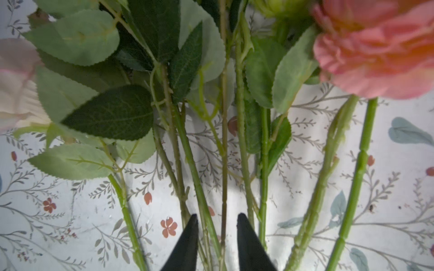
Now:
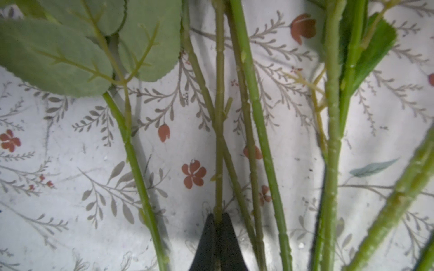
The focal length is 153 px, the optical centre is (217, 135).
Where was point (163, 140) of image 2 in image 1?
[147, 203]
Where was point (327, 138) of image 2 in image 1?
[257, 200]
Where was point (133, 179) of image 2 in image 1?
[128, 231]
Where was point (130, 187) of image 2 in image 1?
[127, 237]
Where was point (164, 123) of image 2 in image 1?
[148, 192]
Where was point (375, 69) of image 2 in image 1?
[286, 151]
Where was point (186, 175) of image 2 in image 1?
[163, 228]
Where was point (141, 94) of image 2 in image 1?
[132, 172]
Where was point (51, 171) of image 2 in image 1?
[75, 226]
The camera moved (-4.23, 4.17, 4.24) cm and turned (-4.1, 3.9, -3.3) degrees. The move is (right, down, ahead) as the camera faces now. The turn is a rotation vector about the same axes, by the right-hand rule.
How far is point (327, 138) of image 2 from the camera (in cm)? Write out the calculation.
Same point in image 1: (257, 200)
Lens distortion: small, but non-square pixels can throw off triangulation
Estimated depth ≈ 9.0 cm
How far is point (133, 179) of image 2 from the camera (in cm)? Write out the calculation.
Same point in image 1: (128, 231)
Lens distortion: small, but non-square pixels can throw off triangulation
Estimated depth ≈ 10.0 cm
